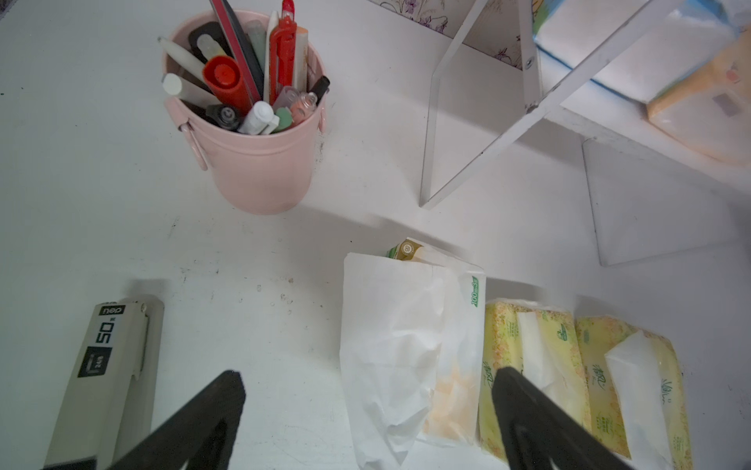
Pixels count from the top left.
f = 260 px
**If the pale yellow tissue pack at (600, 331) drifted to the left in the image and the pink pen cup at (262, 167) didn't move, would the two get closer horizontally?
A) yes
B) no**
A) yes

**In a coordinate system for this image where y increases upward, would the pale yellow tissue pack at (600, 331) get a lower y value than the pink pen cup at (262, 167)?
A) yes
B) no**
A) yes

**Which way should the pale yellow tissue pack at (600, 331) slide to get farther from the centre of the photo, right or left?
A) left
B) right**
B) right

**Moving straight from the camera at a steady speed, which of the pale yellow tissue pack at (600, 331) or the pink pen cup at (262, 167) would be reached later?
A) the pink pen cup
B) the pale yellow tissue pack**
B) the pale yellow tissue pack

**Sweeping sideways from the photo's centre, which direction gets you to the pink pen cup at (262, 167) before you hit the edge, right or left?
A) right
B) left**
B) left

